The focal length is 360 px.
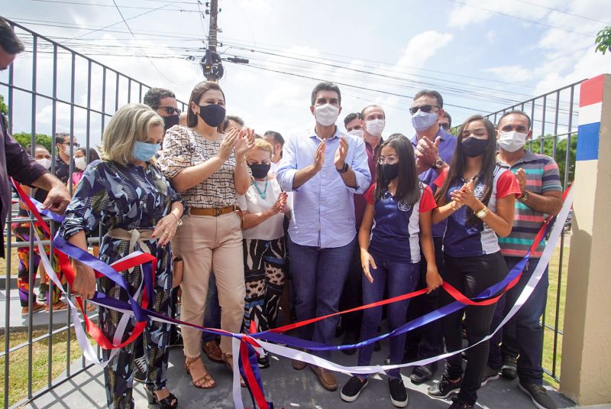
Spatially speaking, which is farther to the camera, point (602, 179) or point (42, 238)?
point (42, 238)

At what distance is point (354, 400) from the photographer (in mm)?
2643

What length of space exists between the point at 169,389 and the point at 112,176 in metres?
1.68

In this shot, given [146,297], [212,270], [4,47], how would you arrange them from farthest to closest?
1. [212,270]
2. [146,297]
3. [4,47]

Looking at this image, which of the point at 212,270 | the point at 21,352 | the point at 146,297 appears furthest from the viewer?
the point at 21,352

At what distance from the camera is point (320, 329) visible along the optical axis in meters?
2.93

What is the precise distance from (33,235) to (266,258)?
1717mm

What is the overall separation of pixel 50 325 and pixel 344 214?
2.34 metres

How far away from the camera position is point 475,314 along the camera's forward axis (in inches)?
96.2

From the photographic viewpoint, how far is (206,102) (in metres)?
2.62

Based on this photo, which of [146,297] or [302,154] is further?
[302,154]

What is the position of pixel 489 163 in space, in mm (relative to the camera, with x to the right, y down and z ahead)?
(1318, -290, 2562)

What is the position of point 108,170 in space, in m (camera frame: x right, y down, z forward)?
(-1.15, -0.20, 2.08)

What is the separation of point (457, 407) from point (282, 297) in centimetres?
179

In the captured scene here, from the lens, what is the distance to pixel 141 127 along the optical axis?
213cm

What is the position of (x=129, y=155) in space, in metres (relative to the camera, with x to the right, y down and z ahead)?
(-1.06, -0.29, 2.14)

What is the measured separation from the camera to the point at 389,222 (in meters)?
2.70

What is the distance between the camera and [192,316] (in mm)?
2666

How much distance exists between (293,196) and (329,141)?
55 centimetres

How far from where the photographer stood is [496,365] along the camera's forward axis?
2977 millimetres

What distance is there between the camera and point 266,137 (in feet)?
15.7

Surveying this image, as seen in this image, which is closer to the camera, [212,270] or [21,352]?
[212,270]

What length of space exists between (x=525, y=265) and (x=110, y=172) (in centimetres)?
300
